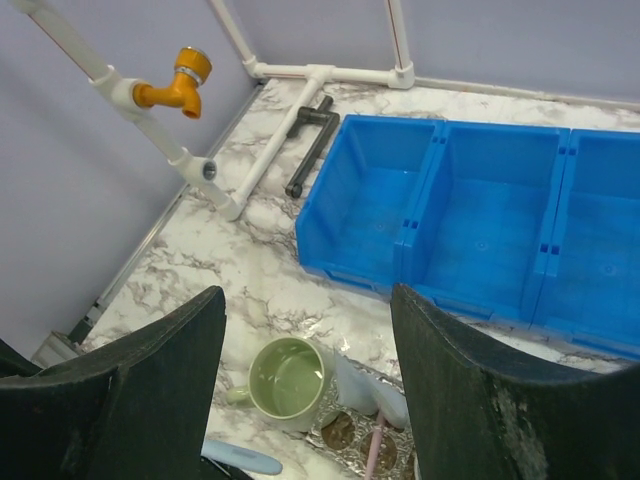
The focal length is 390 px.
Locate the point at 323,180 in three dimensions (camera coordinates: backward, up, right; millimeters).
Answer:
(-561, 89, 1)

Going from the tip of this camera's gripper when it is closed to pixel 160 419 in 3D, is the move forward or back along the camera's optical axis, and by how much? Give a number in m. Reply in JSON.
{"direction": "back", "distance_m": 0.060}

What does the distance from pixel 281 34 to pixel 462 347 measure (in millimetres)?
892

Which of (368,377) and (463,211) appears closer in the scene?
(368,377)

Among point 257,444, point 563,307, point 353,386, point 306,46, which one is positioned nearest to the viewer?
point 353,386

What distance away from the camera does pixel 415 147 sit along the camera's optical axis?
59.4cm

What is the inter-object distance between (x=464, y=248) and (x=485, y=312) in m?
0.120

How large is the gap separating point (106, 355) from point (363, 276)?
17.86 inches

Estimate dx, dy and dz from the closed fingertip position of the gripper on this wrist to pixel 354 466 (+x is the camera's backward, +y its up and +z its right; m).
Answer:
(-0.226, -0.196, 0.036)

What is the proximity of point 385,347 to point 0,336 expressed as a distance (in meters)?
0.641

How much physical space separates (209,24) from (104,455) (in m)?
0.904

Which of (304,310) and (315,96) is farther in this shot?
(315,96)

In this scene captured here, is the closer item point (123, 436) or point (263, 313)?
point (123, 436)

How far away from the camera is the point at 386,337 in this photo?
53.3cm

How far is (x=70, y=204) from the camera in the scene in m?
0.678

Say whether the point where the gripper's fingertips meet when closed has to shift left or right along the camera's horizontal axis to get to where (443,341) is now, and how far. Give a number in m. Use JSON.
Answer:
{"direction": "right", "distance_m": 0.033}

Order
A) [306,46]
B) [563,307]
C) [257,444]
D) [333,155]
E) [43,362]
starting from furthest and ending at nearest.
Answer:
[306,46] > [43,362] > [333,155] > [257,444] > [563,307]

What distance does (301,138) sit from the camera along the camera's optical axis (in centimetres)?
77.7

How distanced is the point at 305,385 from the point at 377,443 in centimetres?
15.0

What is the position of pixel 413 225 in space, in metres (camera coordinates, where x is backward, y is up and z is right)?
(-0.481, 0.021, 0.111)

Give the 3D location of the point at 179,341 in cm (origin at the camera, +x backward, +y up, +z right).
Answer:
(-10.1, -2.6, -3.7)

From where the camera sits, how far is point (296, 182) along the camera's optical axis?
27.33 inches

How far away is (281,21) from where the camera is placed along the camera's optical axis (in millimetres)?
800

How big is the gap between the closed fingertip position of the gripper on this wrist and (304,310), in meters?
0.450

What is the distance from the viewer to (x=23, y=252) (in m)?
0.640

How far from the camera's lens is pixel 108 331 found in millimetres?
689

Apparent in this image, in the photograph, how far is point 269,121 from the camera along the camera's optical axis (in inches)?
32.79
